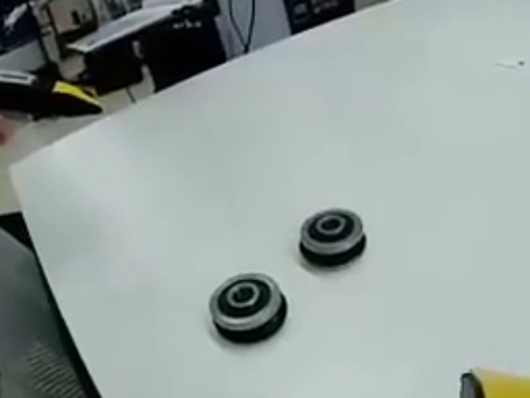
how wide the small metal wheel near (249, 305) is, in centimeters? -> Around 4.1 cm, I'd say.
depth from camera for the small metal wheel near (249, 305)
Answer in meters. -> Depth: 0.236 m.
